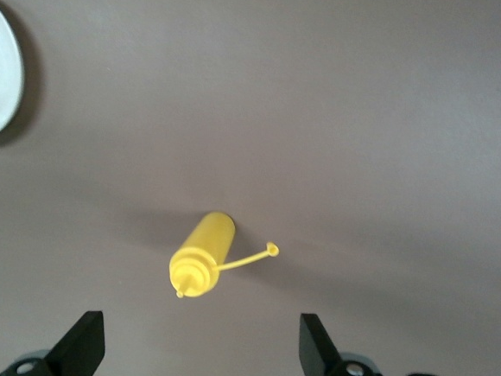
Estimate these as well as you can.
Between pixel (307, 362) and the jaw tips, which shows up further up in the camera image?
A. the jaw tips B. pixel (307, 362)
A.

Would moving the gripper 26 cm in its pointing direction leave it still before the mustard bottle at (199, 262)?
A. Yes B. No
B.

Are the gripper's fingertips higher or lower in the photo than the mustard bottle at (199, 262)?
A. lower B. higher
A.

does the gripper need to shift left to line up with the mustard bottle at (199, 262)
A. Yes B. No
A.

